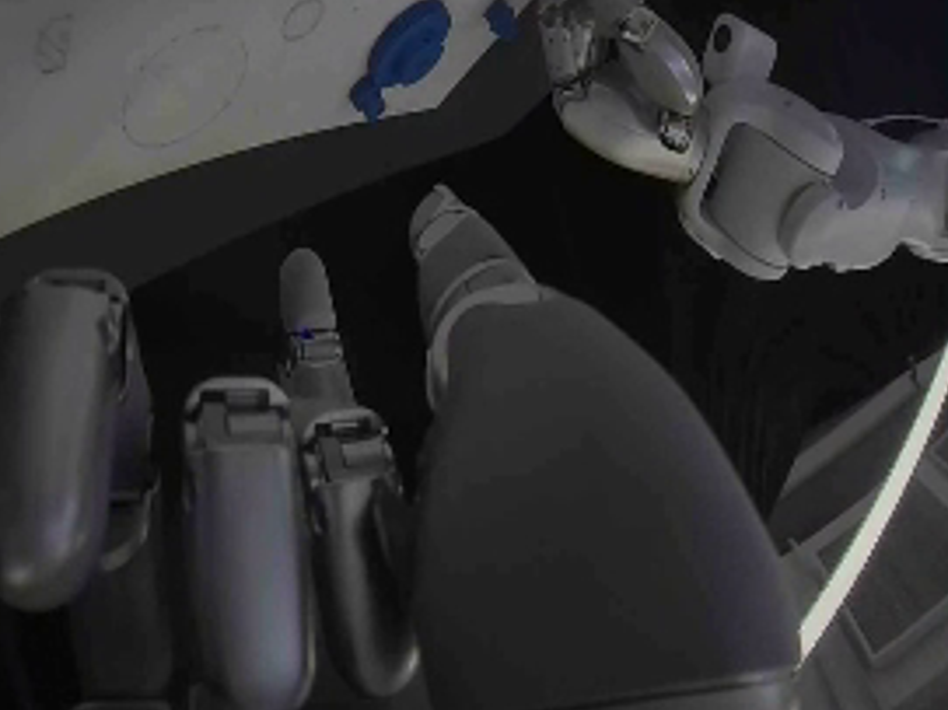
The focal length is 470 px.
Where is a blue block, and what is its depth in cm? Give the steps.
Location: (414, 40)
Edges: (354, 101), (446, 10)
Span in the image = sqrt((446 - 354)**2 + (101 - 10)**2) = 129 px
Physical span ~ 7.7 cm
Distance = focal length * physical span / span in the image = 470 * 7.7 / 129 = 28.1 cm
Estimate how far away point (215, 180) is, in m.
0.28
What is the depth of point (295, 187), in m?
0.39
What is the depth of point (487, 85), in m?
0.52
